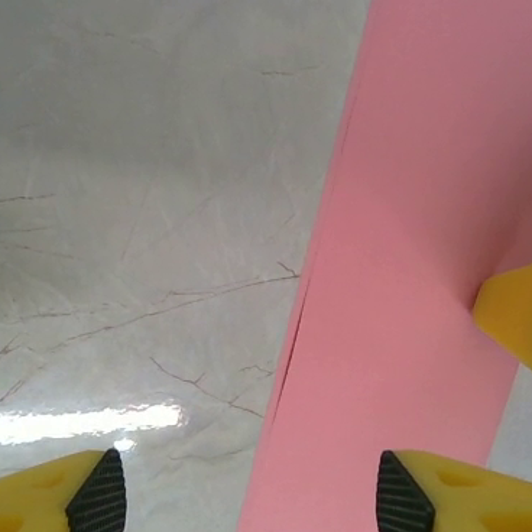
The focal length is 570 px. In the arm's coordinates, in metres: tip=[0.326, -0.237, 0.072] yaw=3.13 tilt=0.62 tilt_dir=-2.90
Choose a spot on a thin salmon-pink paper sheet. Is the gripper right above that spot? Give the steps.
Thin salmon-pink paper sheet: pixel (489, 52)
Spot straight below the gripper: (120, 357)
Error right in the image ≈ 0.123 m
Error up in the image ≈ 0.070 m
Image right, in the arm's axes = (cos(yaw), sin(yaw)) = (cos(3.13), sin(3.13)) = (-1.000, 0.012)
Image up, in the arm's axes = (-sin(yaw), cos(yaw)) = (-0.012, -1.000)
Move = error right × image right + error up × image up = 0.123 × (-1.000, 0.012) + 0.070 × (-0.012, -1.000) = (-0.124, -0.069) m
New position = tip + move = (0.326, -0.237) + (-0.124, -0.069) = (0.202, -0.306) m
Length of the move = √((-0.124)² + (-0.069)²) = 0.142 m
Lined up (within 0.02 m)? 0.142 ≥ 0.02, so no
